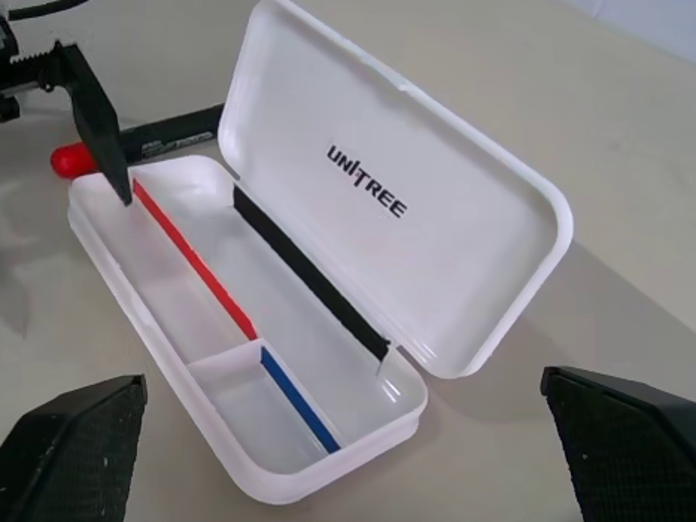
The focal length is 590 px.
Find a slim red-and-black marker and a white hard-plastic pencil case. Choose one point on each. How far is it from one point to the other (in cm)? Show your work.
Slim red-and-black marker: at (137, 137), depth ≈ 33.0 cm
White hard-plastic pencil case: at (277, 369), depth ≈ 23.5 cm
Difference across the image ≈ 15.0 cm
Depth difference = 33.0 - 23.5 = 9.5 cm
Straight-line distance = √(difference across the image² + depth difference²) = √(15.0² + 9.5²) = 17.8 cm
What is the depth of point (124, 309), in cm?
24.7
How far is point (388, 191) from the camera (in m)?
0.235
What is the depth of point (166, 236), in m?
0.281
